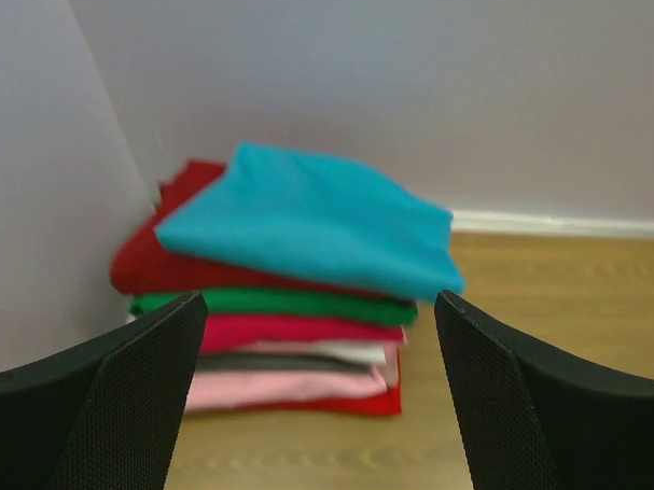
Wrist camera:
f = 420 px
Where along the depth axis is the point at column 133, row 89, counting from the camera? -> 490 mm
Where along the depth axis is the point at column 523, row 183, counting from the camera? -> 603 mm
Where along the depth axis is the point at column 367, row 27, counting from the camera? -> 430 mm
